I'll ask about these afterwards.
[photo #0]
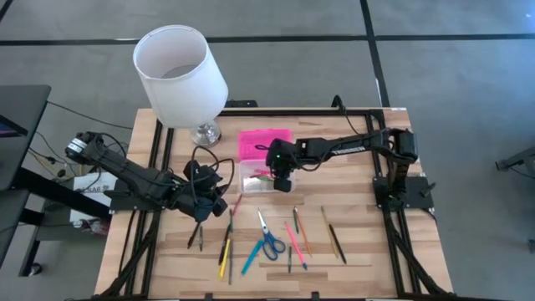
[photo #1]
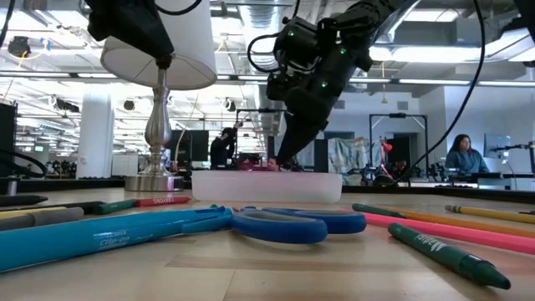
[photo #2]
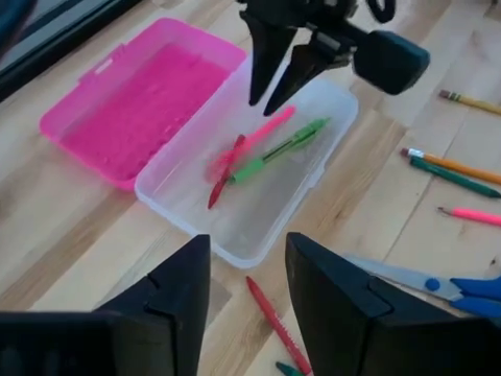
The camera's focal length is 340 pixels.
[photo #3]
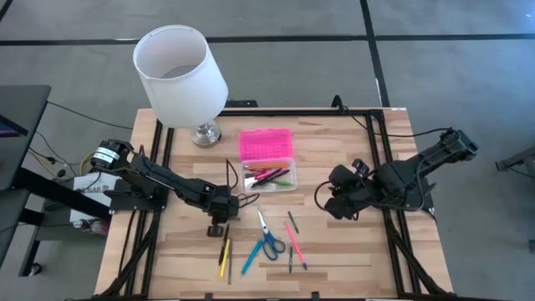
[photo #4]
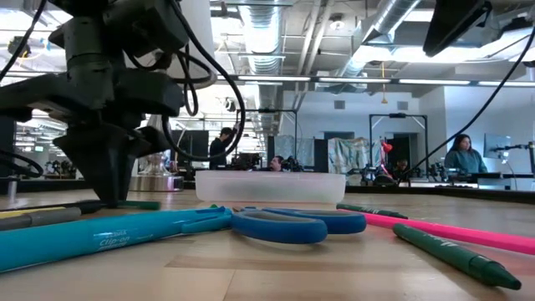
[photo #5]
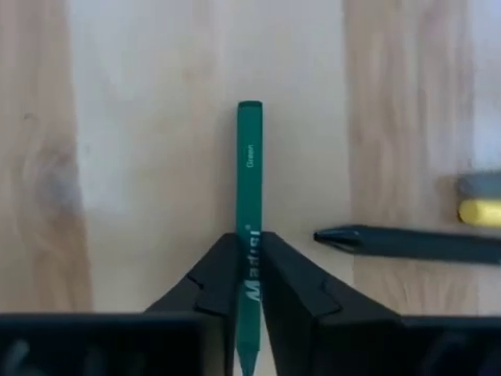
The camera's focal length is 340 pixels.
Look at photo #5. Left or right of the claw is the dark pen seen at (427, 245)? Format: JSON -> {"estimate": "right"}
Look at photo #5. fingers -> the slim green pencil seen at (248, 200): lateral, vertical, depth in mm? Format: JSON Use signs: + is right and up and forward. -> {"right_mm": -2, "up_mm": 20, "forward_mm": -7}
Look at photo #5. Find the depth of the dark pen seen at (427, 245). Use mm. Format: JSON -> {"estimate_mm": 103}
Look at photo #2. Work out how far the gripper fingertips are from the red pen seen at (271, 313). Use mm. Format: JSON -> {"estimate_mm": 190}
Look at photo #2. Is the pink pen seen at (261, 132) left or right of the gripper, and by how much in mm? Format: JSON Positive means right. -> {"right_mm": 34}
